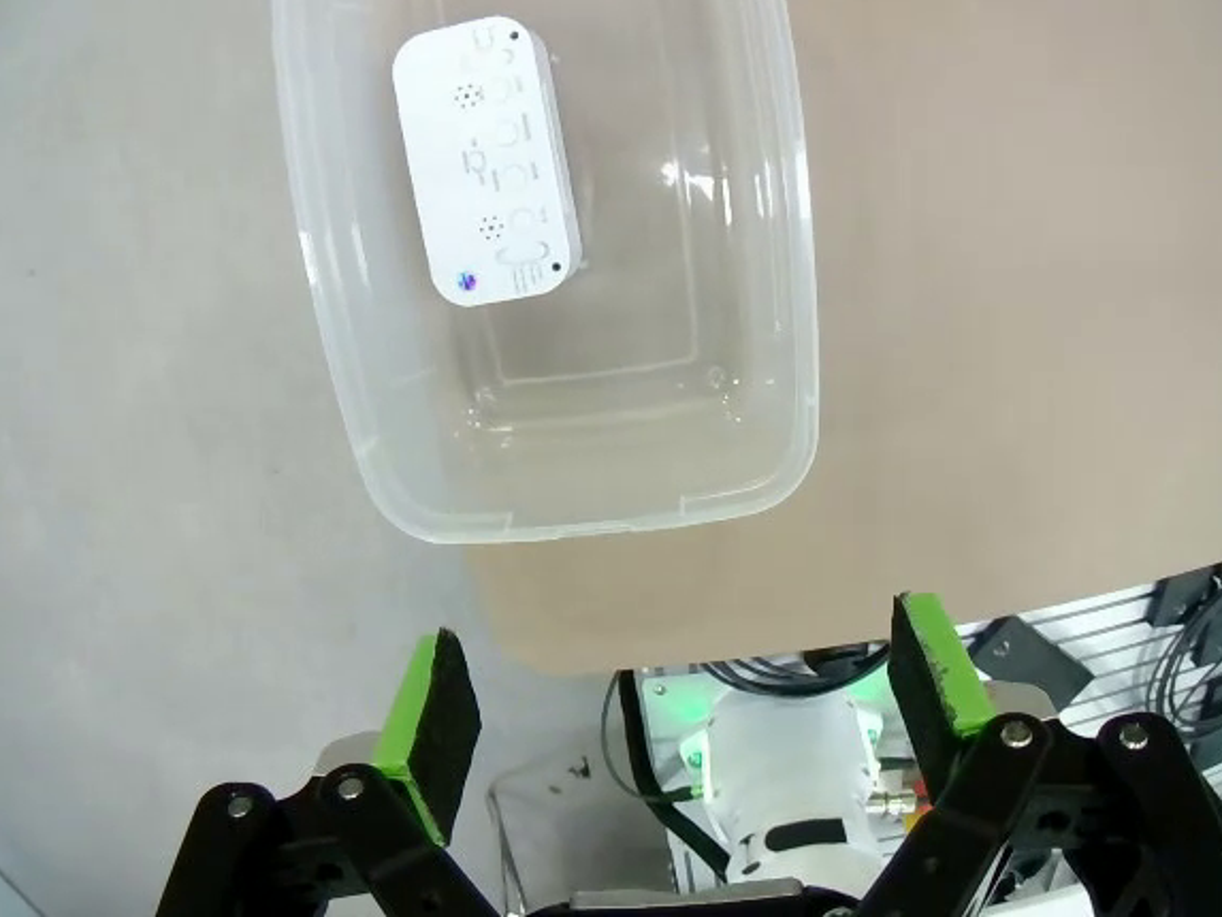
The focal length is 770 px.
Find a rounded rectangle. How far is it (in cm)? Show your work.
Location: (485, 163)
Edge pixels: (410, 174), (564, 147)
Apparent span = √((564 - 410)² + (174 - 147)²) = 156 px
Real span ≈ 7.5 cm
Distance = focal length · real span / apparent span = 770 · 7.5 / 156 = 37.0 cm
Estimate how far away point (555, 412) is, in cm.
43.8
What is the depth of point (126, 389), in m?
1.347
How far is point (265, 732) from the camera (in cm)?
161.6
